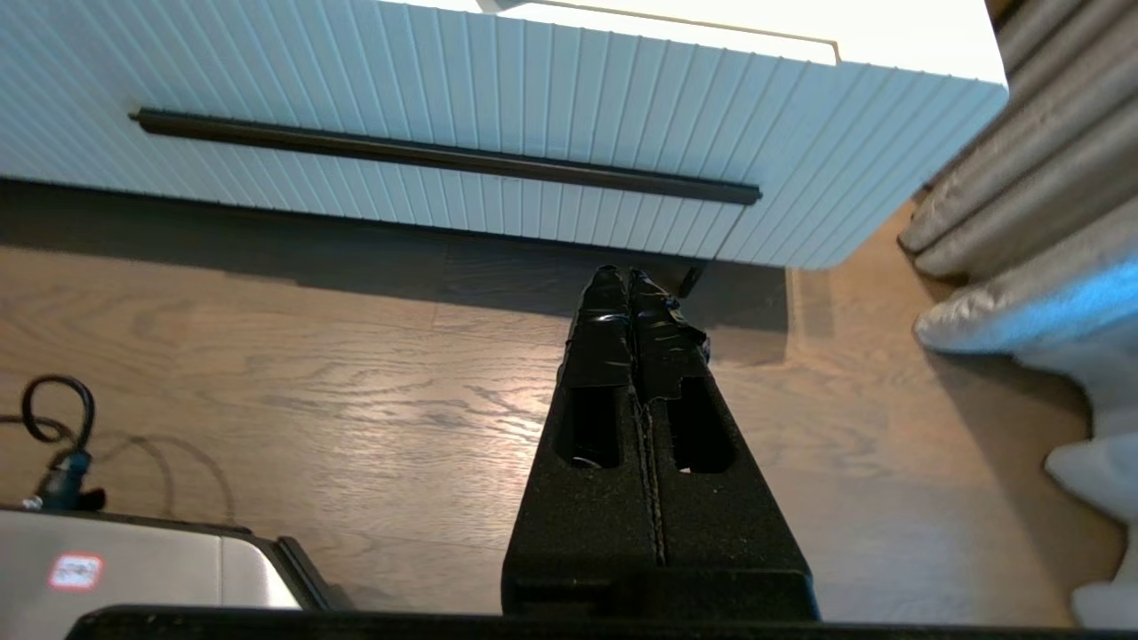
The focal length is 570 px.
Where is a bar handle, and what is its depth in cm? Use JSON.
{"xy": [444, 158], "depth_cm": 54.5}
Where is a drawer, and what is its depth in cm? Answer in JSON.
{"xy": [499, 107], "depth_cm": 49.2}
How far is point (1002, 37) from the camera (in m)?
0.723
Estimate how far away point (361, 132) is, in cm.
53.6
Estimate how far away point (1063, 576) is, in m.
0.695
